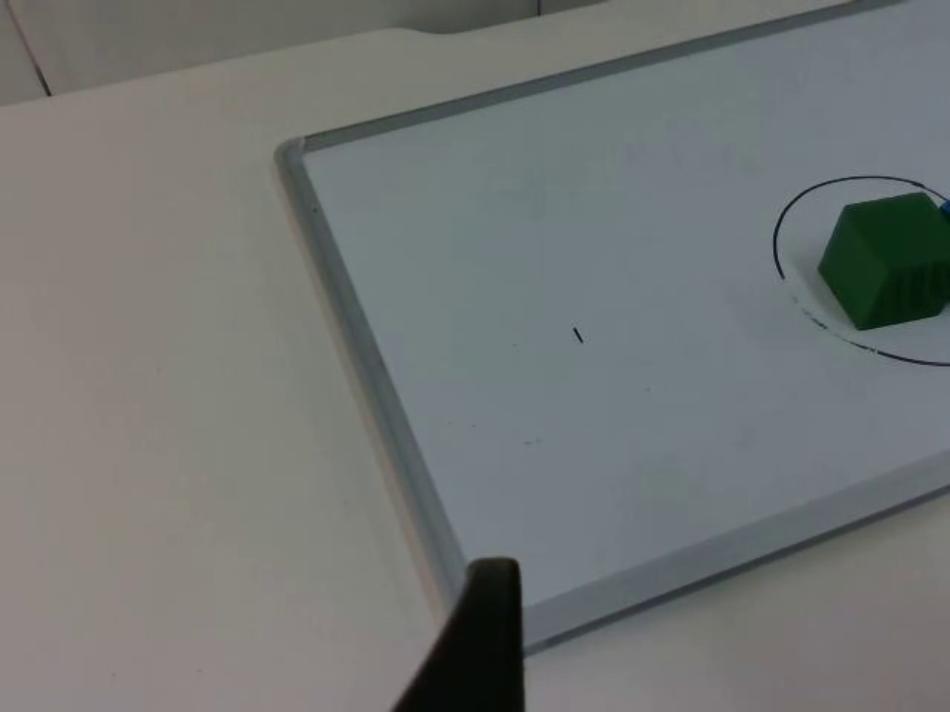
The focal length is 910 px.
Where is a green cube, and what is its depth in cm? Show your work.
Position in the image: (886, 261)
Opposite edges: (875, 201), (897, 322)
Apparent size = √((897 − 875)² + (322 − 201)²) = 123 px
Real size ≈ 6.8 cm
Depth = focal length × real size / apparent size = 910 × 6.8 / 123 = 50.3 cm
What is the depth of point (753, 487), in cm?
44.7
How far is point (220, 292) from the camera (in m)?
0.545
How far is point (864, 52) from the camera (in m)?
0.688
